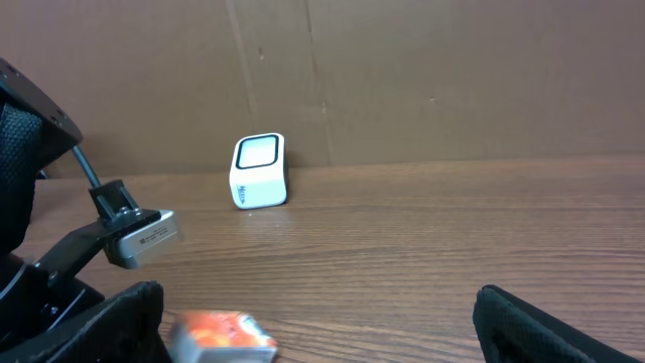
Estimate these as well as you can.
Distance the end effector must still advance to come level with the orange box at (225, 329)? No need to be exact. 12 cm
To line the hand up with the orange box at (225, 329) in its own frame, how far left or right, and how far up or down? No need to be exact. 8 cm to the left / 15 cm down
